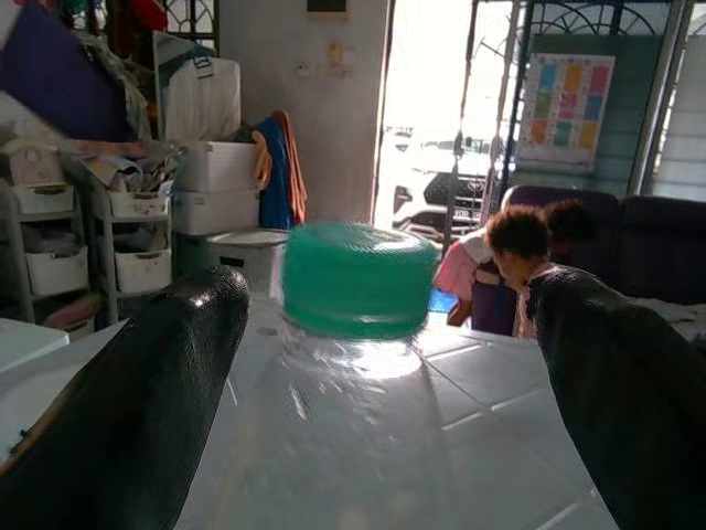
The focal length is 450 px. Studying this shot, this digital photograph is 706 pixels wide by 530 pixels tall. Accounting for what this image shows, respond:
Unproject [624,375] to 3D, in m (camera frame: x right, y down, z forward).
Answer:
(0.041, 0.018, 0.068)

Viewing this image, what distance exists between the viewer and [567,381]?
8.5cm

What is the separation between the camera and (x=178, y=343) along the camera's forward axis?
69 mm

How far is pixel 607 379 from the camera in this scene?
0.07 metres

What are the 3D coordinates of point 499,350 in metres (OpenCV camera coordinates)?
(0.187, 0.117, 0.574)

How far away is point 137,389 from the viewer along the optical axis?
0.197ft

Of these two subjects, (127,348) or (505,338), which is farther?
(505,338)

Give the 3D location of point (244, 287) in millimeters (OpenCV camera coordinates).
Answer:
(-24, 6, 100)

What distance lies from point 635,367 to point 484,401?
1.341 ft

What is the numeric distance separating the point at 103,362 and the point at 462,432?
14.76 inches

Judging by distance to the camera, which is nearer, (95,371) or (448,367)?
(95,371)

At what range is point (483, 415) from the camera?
16.41 inches

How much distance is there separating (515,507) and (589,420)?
0.28m

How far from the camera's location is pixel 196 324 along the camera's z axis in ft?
0.24

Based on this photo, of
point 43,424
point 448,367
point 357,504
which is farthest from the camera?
point 448,367

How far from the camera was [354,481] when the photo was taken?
1.030ft

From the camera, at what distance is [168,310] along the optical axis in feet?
0.24

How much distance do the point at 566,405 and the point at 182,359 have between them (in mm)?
70

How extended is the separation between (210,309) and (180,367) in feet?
0.05

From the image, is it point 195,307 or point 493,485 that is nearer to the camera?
point 195,307

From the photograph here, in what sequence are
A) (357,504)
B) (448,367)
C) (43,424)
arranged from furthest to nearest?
(448,367)
(357,504)
(43,424)

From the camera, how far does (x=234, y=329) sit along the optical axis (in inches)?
3.69

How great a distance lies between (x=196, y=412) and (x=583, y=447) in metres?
0.07
